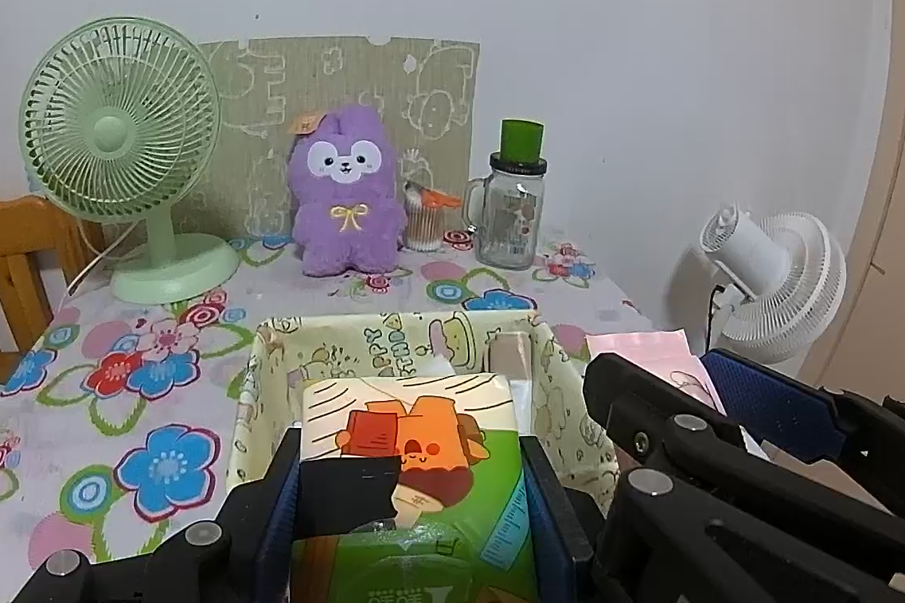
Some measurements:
<question>For the green desk fan to end up horizontally centred in the image, which way sideways does it need to move?</question>
<answer>Right.</answer>
<question>In the camera view, which way is the green desk fan from the purple plush toy: left or right?</question>
<answer>Left.</answer>
<question>Moving the purple plush toy so it sits at the green desk fan: farther from the camera, or closer to the camera?</question>
<answer>Closer.</answer>
<question>With respect to the purple plush toy, does the green desk fan appear down or up in the frame?</question>
<answer>Up.</answer>
<question>Is the purple plush toy narrow enough to fit between fingers that open to 0.086 m?</question>
<answer>No.</answer>
